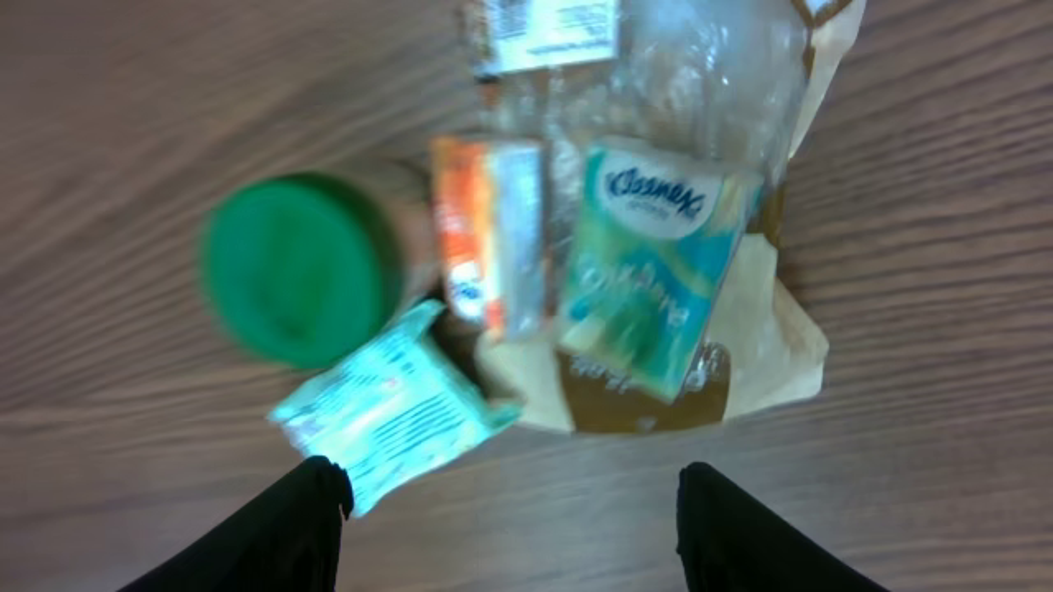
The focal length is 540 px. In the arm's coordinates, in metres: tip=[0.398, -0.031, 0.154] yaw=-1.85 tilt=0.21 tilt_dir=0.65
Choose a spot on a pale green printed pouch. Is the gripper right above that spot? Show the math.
Pale green printed pouch: pixel (667, 203)
Going straight down, the gripper lands at: (570, 311)
Offset right in the image ≈ 0.029 m
Offset up in the image ≈ 0.041 m
Image right, in the arm's axes = (cos(yaw), sin(yaw)) = (cos(-1.85), sin(-1.85)) = (-0.276, -0.961)
Image up, in the arm's axes = (-sin(yaw), cos(yaw)) = (0.961, -0.276)
Move = offset right * image right + offset up * image up = 0.029 * (-0.276, -0.961) + 0.041 * (0.961, -0.276) = (0.031, -0.039) m
New position = tip + move = (0.398, -0.031) + (0.031, -0.039) = (0.429, -0.070) m
Distance to move = sqrt(0.031^2 + (-0.039)^2) = 0.050 m
Lined up (within 0.02 m)? 0.050 >= 0.02, so no
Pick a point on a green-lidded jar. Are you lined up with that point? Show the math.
Green-lidded jar: pixel (320, 257)
Going straight down, the gripper lands at: (570, 311)
Offset right in the image ≈ -0.079 m
Offset up in the image ≈ 0.021 m
Image right, in the arm's axes = (cos(yaw), sin(yaw)) = (cos(-1.85), sin(-1.85)) = (-0.276, -0.961)
Image up, in the arm's axes = (-sin(yaw), cos(yaw)) = (0.961, -0.276)
Move = offset right * image right + offset up * image up = -0.079 * (-0.276, -0.961) + 0.021 * (0.961, -0.276) = (0.042, 0.070) m
New position = tip + move = (0.398, -0.031) + (0.042, 0.070) = (0.440, 0.039) m
Distance to move = sqrt(0.042^2 + 0.070^2) = 0.082 m
Lined up (within 0.02 m)? 0.082 >= 0.02, so no
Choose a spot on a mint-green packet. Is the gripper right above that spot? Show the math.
Mint-green packet: pixel (389, 413)
Going straight down, the gripper lands at: (570, 311)
Offset right in the image ≈ -0.089 m
Offset up in the image ≈ -0.073 m
Image right, in the arm's axes = (cos(yaw), sin(yaw)) = (cos(-1.85), sin(-1.85)) = (-0.276, -0.961)
Image up, in the arm's axes = (-sin(yaw), cos(yaw)) = (0.961, -0.276)
Move = offset right * image right + offset up * image up = -0.089 * (-0.276, -0.961) + (-0.073) * (0.961, -0.276) = (-0.046, 0.106) m
New position = tip + move = (0.398, -0.031) + (-0.046, 0.106) = (0.352, 0.075) m
Distance to move = sqrt((-0.046)^2 + 0.106^2) = 0.116 m
Lined up (within 0.02 m)? 0.116 >= 0.02, so no
